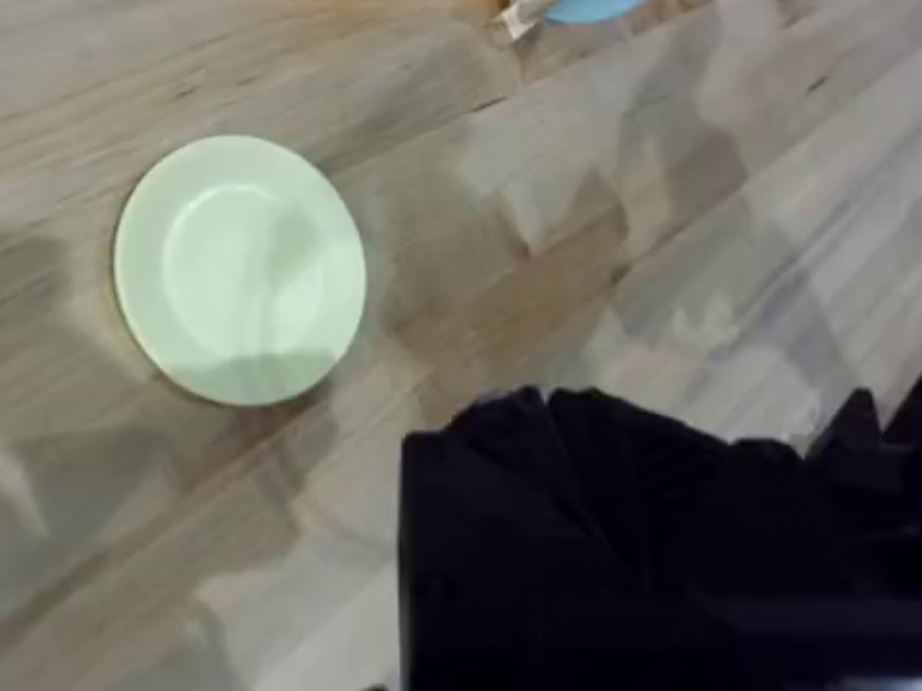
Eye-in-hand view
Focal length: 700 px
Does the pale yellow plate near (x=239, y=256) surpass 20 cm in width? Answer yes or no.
no

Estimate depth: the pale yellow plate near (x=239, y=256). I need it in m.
Somewhere near 0.301 m.

